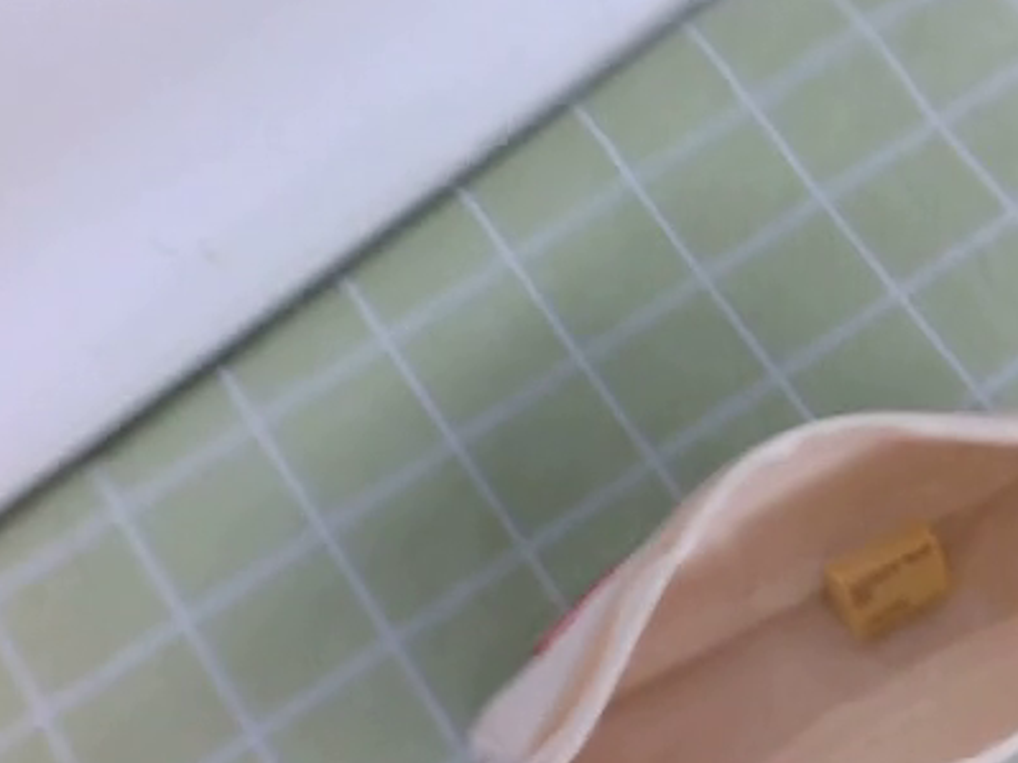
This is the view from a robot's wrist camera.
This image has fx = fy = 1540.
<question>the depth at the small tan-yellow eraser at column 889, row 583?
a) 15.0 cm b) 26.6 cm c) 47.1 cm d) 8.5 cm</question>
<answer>c)</answer>
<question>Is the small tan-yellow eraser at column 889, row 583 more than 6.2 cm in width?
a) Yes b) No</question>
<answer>b)</answer>
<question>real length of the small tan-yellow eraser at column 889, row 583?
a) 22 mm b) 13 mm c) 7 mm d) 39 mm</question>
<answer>d)</answer>
